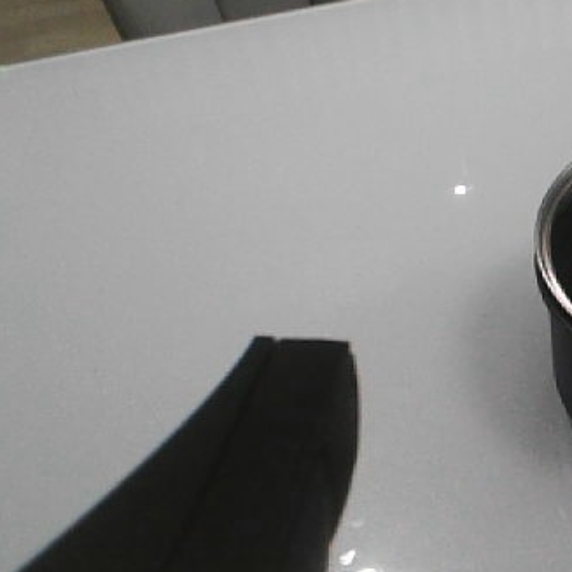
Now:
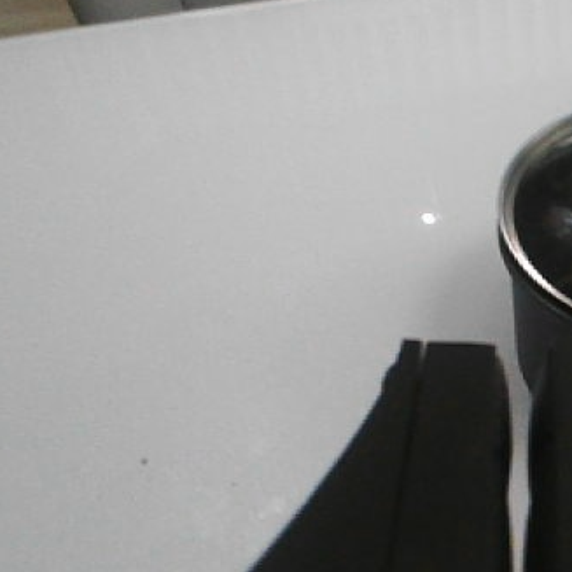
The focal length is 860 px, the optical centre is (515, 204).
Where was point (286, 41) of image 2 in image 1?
[321, 48]
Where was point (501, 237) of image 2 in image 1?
[536, 264]
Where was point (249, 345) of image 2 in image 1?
hidden
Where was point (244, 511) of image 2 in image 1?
hidden
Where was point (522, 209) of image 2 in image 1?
[557, 238]
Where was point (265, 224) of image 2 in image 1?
[309, 242]
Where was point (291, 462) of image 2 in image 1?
hidden
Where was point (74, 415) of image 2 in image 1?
[139, 438]
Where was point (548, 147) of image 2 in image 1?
out of view
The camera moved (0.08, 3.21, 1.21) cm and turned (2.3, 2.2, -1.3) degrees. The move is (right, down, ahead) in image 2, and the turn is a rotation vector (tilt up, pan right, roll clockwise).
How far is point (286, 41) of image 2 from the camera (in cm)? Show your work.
In image 1: (321, 48)
Lens distortion: small
Without the rotation = (321, 48) rotated by (-2.3, -2.2, 1.3) degrees = (291, 77)
Disparity in y = 77 - 41 = 36 px
Pixels from centre = 77 - 204 = -127 px
Depth = (focal length * move down - pixels from centre * move ahead) / disparity = (860 * 3.21 - (-127) * 1.21) / 36 = (2760.6 - (-153.67)) / 36 = 2914.27 / 36 = 81.0 cm
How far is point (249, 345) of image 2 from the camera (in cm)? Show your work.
In image 1: hidden, so can't triangulate
Depth by eye ≈ 47.5 cm
